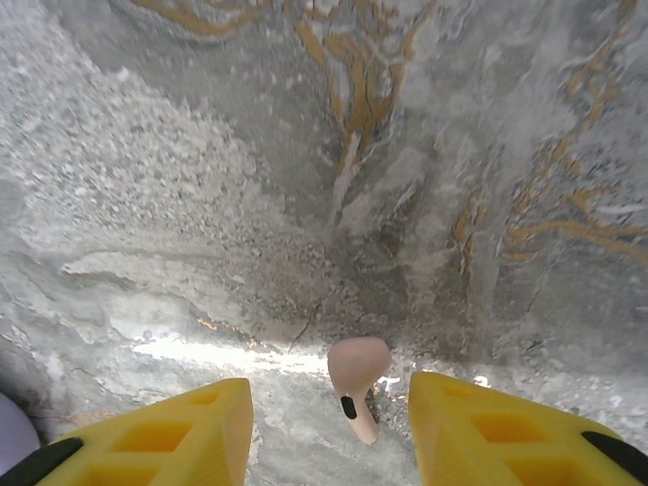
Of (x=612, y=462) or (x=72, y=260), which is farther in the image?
(x=72, y=260)

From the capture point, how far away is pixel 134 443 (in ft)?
0.225

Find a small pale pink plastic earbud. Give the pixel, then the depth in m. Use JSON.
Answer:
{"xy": [356, 373], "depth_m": 0.102}

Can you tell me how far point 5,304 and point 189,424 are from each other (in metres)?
0.087

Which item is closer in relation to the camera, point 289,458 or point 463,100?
point 463,100

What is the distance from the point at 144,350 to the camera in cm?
11.5

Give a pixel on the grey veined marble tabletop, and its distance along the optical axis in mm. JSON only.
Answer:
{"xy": [456, 152], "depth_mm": 91}

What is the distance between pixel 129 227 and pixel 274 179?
43 millimetres

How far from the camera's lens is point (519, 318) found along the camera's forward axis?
0.099 meters

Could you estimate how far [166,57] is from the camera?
9.4 centimetres

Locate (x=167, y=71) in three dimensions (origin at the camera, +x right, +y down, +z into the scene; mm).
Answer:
(-38, -41, 94)

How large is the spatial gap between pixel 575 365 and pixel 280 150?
3.63 inches

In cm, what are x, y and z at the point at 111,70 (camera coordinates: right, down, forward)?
(-5.2, -4.2, 9.6)

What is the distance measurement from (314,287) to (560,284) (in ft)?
0.199

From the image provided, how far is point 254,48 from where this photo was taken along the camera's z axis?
3.57 inches

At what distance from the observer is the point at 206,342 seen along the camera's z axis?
11.2 centimetres

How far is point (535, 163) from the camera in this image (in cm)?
9.0

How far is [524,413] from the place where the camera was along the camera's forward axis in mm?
70

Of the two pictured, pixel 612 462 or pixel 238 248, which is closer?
pixel 612 462
